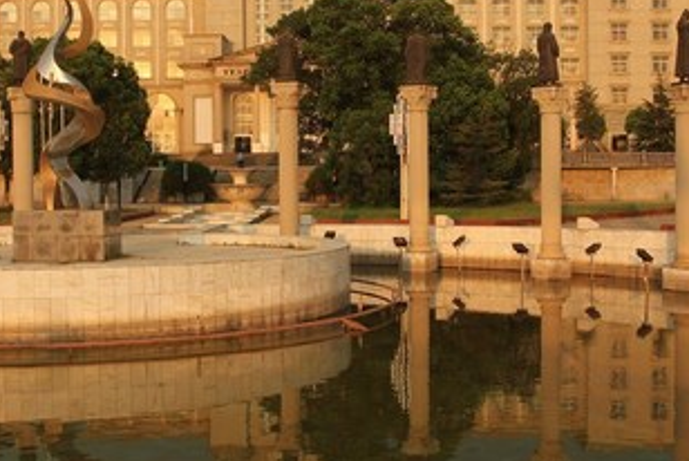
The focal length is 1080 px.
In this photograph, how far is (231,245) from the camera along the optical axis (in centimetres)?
2793

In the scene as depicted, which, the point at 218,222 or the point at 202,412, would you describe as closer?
the point at 202,412

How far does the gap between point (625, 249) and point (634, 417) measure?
15710 mm

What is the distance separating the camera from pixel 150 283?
1785 centimetres

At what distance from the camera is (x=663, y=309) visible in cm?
2242

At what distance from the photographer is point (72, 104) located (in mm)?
21543

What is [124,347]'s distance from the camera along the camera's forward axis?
1737cm

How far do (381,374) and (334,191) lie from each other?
39.1 metres

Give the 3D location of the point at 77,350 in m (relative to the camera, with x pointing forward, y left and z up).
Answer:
(17.10, 4.22, -1.89)

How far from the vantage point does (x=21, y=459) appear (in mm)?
11635

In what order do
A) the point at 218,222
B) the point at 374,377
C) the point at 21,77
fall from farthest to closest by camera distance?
the point at 218,222 → the point at 21,77 → the point at 374,377

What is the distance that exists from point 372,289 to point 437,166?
26673 mm

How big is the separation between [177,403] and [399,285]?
13.4m

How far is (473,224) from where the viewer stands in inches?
1352

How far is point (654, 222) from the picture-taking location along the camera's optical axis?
3741cm

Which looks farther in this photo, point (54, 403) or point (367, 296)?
point (367, 296)

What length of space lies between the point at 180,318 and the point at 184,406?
13.8 feet

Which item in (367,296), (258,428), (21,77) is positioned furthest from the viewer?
(21,77)

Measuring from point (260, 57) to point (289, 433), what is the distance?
177 feet

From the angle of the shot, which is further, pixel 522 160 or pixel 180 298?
pixel 522 160

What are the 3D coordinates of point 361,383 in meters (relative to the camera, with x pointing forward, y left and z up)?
(15.49, -0.24, -2.18)

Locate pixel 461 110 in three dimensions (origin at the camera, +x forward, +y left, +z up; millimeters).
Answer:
(51782, -5611, 5726)

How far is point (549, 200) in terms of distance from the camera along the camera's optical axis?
2826 centimetres
